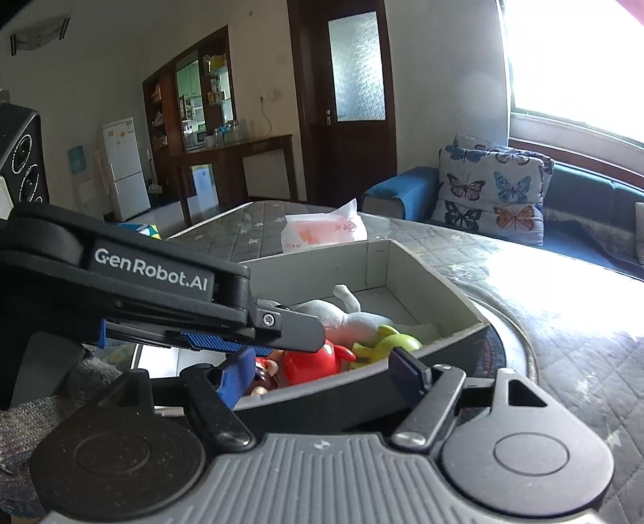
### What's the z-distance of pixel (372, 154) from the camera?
2.20 meters

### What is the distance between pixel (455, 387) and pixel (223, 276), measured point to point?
0.08 meters

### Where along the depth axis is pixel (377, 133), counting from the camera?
2.10 meters

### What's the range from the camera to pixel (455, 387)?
0.08 meters

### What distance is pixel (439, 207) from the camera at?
1.48 meters

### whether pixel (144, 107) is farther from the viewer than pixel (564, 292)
yes

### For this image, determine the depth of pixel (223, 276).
0.09 meters

